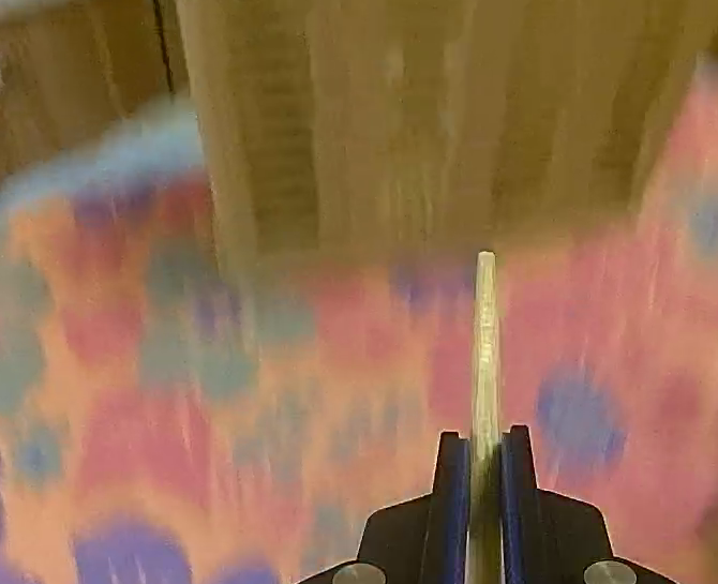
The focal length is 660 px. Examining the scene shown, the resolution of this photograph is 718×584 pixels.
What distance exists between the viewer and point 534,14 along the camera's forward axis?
0.180 m

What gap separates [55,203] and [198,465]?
0.153 metres

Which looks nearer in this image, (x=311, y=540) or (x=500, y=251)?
(x=311, y=540)

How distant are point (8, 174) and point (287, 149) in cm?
30.5

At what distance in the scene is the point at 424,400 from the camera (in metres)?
0.212

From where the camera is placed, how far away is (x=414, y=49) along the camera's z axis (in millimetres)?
186

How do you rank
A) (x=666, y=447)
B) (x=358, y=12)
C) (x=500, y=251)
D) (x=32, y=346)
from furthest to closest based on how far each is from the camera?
(x=500, y=251)
(x=32, y=346)
(x=666, y=447)
(x=358, y=12)

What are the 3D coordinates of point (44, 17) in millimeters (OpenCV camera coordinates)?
(-196, -160, 339)

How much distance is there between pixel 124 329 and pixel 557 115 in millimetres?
173

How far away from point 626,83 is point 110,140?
240 millimetres

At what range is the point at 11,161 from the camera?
1.328ft

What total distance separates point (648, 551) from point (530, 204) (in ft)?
0.443

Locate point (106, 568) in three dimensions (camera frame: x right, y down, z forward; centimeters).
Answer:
(-7.9, 8.1, 17.6)

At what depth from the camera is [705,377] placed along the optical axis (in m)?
0.212

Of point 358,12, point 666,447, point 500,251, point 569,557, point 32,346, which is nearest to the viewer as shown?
point 569,557

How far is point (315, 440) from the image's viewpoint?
0.204 m

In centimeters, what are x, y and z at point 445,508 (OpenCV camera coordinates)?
(1.2, 3.2, 9.2)

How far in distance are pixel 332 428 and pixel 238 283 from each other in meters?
0.071

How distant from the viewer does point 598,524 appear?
8.5 cm

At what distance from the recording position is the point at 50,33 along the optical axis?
1.144ft

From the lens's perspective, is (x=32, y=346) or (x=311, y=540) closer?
(x=311, y=540)

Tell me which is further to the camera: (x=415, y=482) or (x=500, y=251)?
(x=500, y=251)

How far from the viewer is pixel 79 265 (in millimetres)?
254
